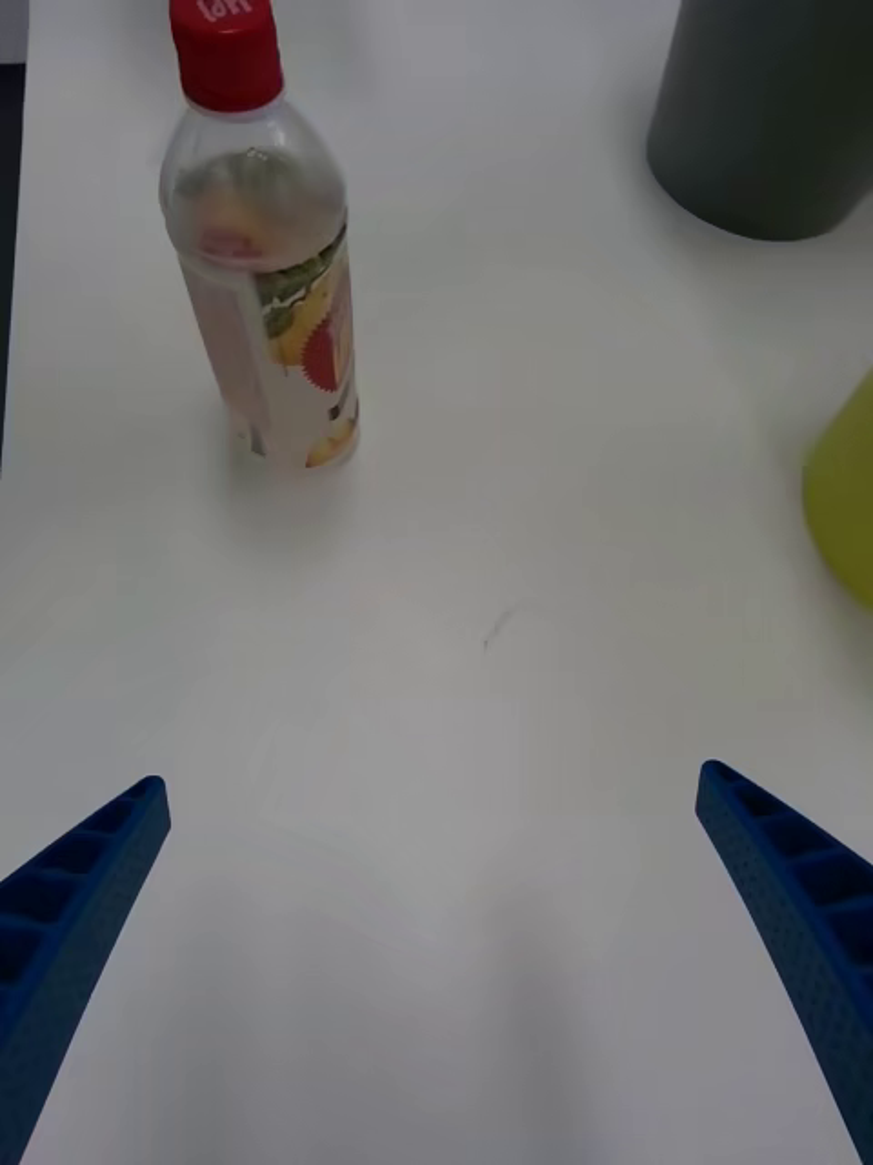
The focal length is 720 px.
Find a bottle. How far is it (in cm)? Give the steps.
Pixel: (266, 253)
Endpoints: (170, 239), (346, 228)
Apparent span = sqrt((346 - 170)^2 + (239 - 228)^2) = 176 px
True span ≈ 6.3 cm
Distance = focal length * true span / apparent span = 720 * 6.3 / 176 = 25.8 cm
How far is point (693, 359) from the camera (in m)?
0.43
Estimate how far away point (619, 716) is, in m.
0.34
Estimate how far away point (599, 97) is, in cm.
52.1
